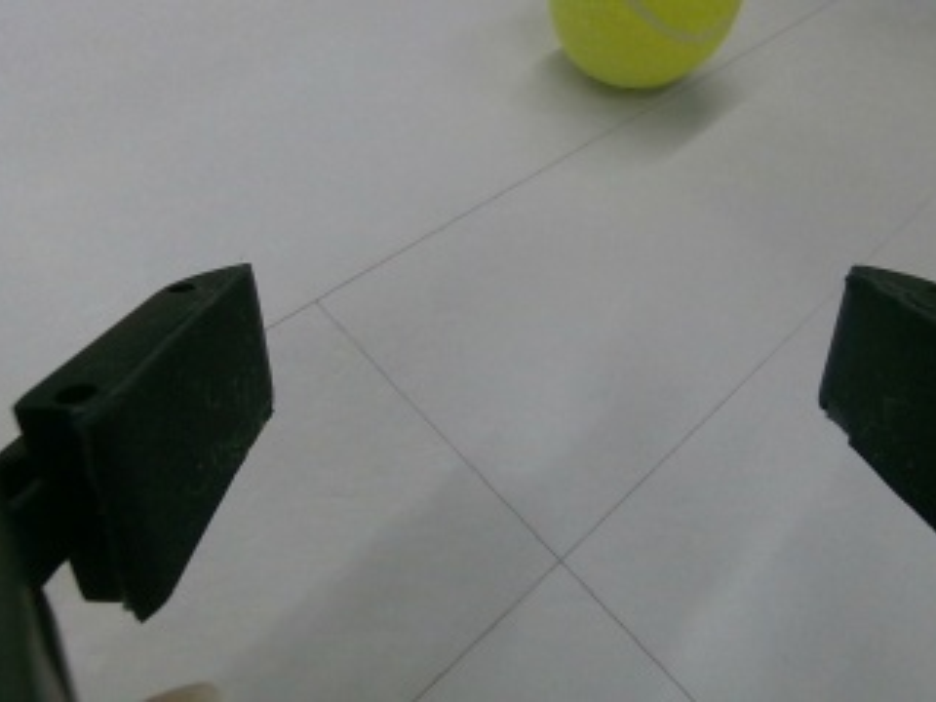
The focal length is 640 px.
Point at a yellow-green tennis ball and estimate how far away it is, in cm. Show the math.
Position in the image: (636, 42)
Endpoints: (563, 43), (721, 43)
Span in pixels = 721 - 563 = 158 px
Actual span ≈ 5.3 cm
Distance from the camera = focal length × actual span / span in pixels = 640 × 5.3 / 158 = 21.5 cm
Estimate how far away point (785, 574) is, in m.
0.14
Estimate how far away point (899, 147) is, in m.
0.23
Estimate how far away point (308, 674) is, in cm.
11.8
